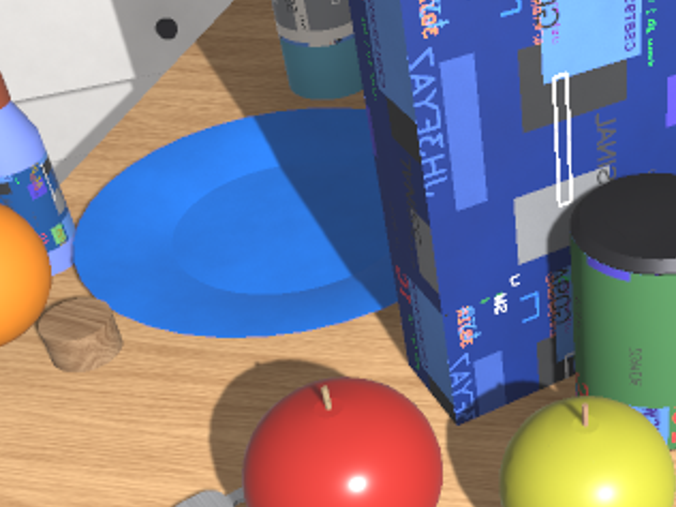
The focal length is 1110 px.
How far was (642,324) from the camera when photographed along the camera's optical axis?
0.45 meters

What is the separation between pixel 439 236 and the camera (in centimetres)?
46.8

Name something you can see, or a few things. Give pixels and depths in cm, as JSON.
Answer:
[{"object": "cylinder", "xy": [80, 334], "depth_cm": 60.0}, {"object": "plate", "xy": [244, 229], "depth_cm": 69.0}]

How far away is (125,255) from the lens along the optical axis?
672 millimetres

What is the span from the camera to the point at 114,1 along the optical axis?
1.54 meters

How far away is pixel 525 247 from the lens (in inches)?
19.24

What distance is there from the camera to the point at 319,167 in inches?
29.02

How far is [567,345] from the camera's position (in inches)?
20.89

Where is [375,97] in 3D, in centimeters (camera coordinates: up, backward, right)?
(6.4, -47.2, 1.7)

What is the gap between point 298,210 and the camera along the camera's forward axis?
2.293 ft
